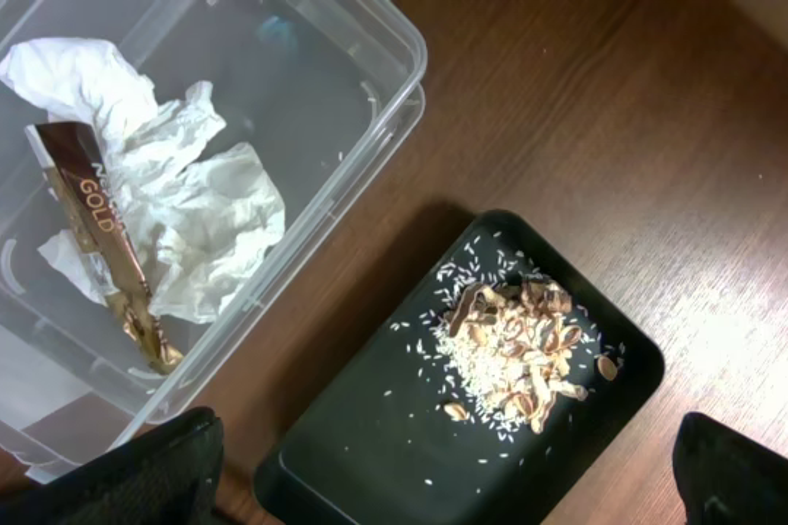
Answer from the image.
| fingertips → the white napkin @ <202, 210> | 29.3 centimetres |
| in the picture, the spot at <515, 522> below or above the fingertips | below |
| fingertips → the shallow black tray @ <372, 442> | 30.0 centimetres |
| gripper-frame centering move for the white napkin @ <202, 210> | left 16.9 centimetres / down 3.2 centimetres |
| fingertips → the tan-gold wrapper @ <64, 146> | 30.7 centimetres |
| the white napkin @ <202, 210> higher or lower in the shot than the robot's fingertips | higher |
